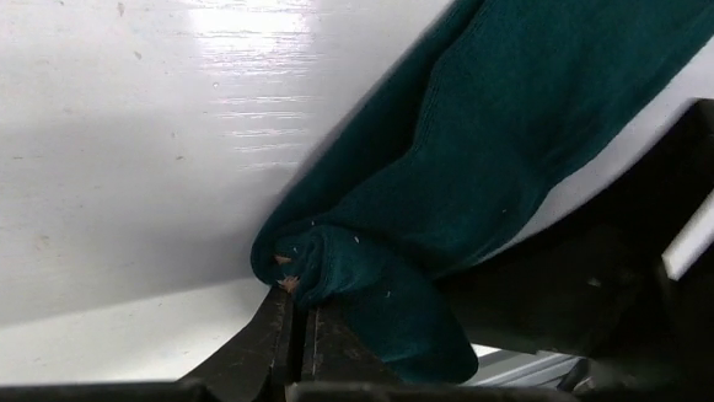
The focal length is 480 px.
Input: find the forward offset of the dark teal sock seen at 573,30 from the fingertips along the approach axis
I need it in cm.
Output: Around 4.1 centimeters
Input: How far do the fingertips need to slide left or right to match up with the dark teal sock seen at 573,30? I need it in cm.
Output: Right 7.2 centimeters
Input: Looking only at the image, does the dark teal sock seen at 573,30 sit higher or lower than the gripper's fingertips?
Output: Higher
